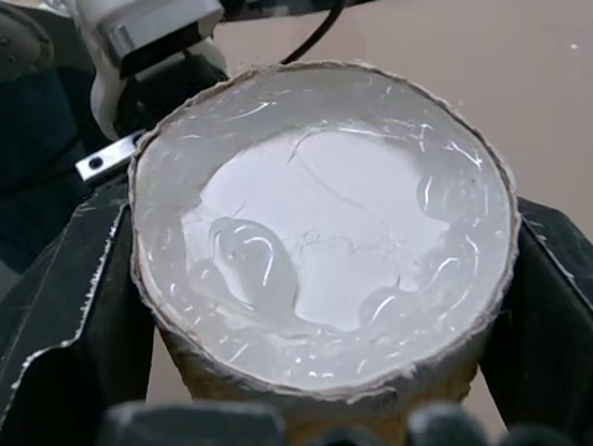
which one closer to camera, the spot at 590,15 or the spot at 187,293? Going with the spot at 187,293.
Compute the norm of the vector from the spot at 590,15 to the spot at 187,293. I'd say 0.539m.
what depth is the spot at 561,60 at The spot at 561,60 sits about 0.467m away.
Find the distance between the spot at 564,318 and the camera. About 0.068m from the camera.
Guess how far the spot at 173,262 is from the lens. Roughly 0.077m.
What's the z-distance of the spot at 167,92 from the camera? 0.234m.
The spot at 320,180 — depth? It's about 0.088m away.
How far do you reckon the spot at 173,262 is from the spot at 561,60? The distance is about 0.474m.
